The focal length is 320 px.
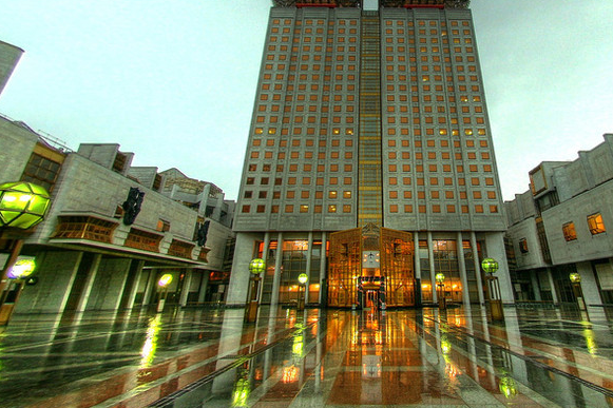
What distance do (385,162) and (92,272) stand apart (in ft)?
120

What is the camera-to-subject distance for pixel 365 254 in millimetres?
32920

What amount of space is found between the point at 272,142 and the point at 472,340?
43108 mm

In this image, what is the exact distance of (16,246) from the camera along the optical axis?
10293 millimetres

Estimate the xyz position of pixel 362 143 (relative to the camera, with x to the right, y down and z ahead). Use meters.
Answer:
(10.05, -10.00, 49.97)

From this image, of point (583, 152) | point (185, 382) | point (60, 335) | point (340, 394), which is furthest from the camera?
point (583, 152)

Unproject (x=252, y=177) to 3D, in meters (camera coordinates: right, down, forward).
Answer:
(-6.50, -4.31, 49.59)

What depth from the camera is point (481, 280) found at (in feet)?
130

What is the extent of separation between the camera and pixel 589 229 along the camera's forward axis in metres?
28.8

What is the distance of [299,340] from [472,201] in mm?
37691

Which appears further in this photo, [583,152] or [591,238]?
[583,152]

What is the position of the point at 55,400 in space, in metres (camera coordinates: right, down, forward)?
(-4.16, 3.39, 7.04)

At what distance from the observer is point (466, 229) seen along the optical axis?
40.8m

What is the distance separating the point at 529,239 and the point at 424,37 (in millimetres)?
39082

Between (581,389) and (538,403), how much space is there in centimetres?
135

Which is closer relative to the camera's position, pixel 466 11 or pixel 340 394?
pixel 340 394

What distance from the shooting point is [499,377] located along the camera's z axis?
6484 mm

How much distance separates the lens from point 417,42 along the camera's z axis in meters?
52.3

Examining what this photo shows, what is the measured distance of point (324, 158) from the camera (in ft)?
160

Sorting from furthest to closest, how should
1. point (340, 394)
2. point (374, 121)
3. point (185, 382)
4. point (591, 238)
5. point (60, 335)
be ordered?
point (374, 121), point (591, 238), point (60, 335), point (185, 382), point (340, 394)

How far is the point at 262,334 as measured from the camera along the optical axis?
15085 mm

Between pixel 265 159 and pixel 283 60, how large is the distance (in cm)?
1888
